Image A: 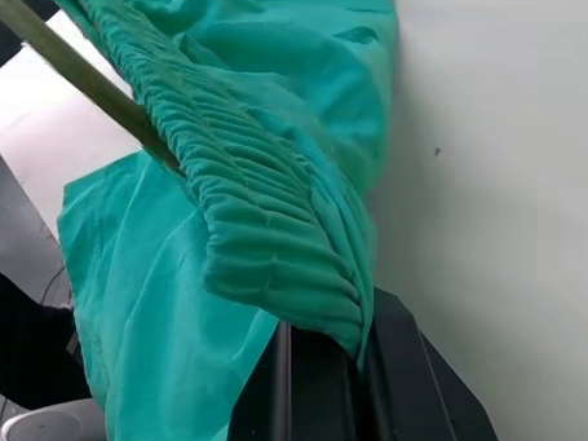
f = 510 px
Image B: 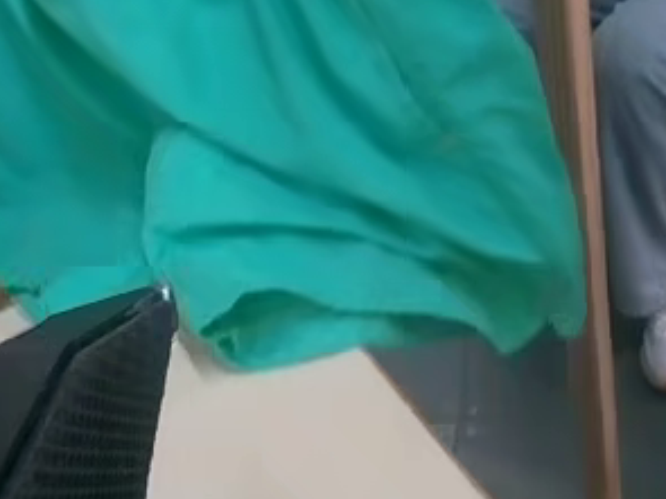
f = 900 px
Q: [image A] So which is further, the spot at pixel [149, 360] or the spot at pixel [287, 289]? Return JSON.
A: {"estimate": "spot at pixel [149, 360]"}
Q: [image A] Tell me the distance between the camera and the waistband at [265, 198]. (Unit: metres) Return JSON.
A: {"estimate_m": 0.075}
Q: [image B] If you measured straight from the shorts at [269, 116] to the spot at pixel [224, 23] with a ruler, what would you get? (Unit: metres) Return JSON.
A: {"estimate_m": 0.044}
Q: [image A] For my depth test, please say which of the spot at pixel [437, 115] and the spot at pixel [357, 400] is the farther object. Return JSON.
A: {"estimate": "spot at pixel [437, 115]"}
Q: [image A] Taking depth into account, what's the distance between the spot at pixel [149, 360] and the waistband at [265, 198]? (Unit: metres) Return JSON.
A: {"estimate_m": 0.125}
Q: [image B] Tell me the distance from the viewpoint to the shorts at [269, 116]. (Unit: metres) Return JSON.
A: {"estimate_m": 0.396}
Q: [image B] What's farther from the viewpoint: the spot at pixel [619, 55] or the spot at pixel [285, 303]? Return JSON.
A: {"estimate": "spot at pixel [619, 55]"}
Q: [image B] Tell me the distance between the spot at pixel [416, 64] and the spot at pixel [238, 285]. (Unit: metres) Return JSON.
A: {"estimate_m": 0.122}
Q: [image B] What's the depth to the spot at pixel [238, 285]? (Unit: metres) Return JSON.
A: {"estimate_m": 0.377}
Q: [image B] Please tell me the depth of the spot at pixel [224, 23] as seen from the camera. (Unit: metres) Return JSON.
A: {"estimate_m": 0.389}
